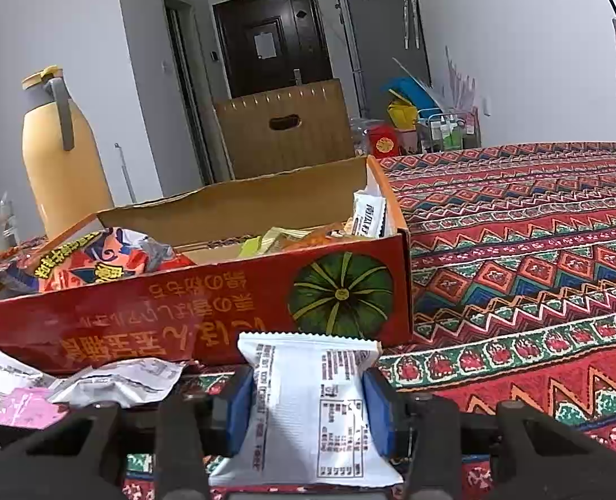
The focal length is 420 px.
**Please compute the straight-line distance between point column 466, row 32 and point column 228, row 319. Measure in feet. Reply in plain English.**
Just about 6.8 feet.

**Is a white snack packet visible?**
yes

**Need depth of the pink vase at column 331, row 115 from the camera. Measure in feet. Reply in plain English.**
I can't see the pink vase here.

**Depth estimate for point column 74, row 63, please. Measure in feet. Reply in plain English.**
The camera is 8.3 feet from point column 74, row 63.

